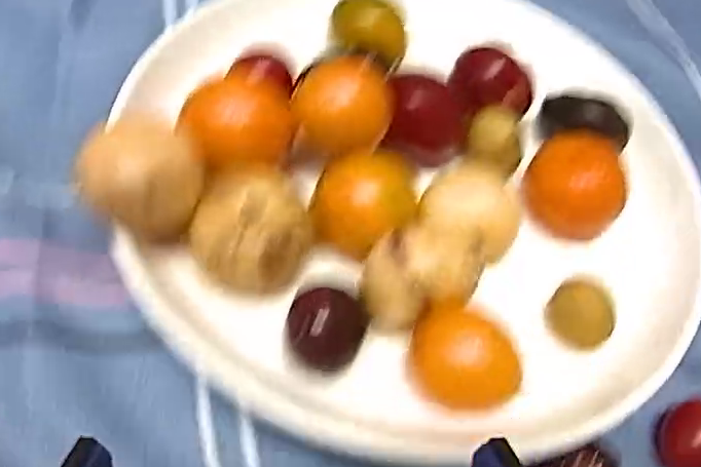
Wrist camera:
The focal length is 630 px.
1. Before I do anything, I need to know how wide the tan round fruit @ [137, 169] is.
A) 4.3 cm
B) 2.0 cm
A
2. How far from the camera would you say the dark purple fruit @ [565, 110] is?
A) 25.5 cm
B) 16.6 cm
A
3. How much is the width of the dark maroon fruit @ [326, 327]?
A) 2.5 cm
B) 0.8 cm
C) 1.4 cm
A
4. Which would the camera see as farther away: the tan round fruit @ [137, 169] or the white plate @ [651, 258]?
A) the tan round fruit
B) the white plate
B
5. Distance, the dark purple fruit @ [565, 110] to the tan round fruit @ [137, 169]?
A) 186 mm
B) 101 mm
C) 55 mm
A
